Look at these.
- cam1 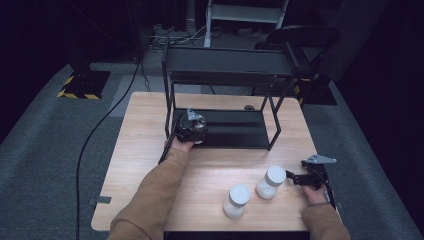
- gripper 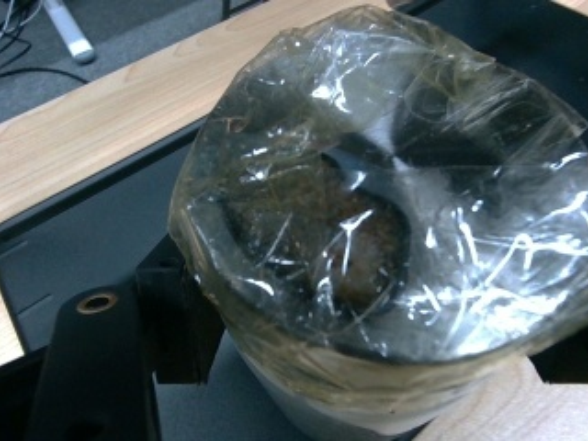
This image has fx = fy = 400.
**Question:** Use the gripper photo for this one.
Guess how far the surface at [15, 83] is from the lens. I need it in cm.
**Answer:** 152.5

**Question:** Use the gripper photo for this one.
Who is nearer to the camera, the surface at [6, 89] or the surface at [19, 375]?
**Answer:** surface at [19, 375]

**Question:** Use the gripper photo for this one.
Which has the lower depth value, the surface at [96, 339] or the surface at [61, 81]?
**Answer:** surface at [96, 339]

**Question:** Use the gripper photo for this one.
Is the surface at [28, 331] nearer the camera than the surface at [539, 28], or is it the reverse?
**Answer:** surface at [28, 331]

